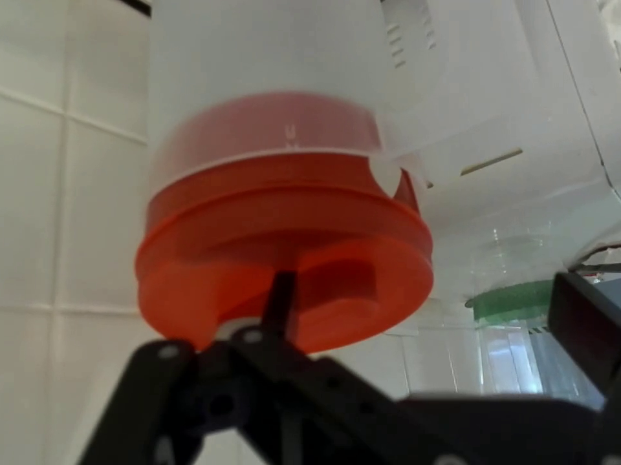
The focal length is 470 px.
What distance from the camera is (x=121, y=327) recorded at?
0.258 meters

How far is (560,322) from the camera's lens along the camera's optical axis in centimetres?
14.9

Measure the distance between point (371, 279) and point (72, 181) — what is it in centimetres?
18.1

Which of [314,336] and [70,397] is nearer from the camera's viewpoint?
[314,336]

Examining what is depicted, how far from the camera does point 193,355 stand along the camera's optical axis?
0.111 m

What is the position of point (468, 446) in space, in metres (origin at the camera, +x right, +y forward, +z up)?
(0.027, 0.080, -0.037)

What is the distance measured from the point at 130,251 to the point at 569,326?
223 millimetres

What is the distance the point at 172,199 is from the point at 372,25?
0.364 ft

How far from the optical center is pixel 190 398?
0.109m

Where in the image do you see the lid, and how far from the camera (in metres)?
(283,220), 0.142 metres

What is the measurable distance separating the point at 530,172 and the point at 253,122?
143mm

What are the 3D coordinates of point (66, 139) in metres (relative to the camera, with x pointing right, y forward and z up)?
(-0.130, 0.262, 0.050)

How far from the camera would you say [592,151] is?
0.217 metres

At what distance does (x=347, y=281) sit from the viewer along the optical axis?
6.13 inches

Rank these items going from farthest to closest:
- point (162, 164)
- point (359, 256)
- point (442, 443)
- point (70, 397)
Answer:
point (70, 397)
point (162, 164)
point (359, 256)
point (442, 443)

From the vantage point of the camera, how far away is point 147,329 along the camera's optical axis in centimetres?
26.8

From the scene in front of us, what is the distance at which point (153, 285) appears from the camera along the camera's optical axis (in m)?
0.161

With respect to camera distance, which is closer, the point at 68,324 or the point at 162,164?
the point at 162,164
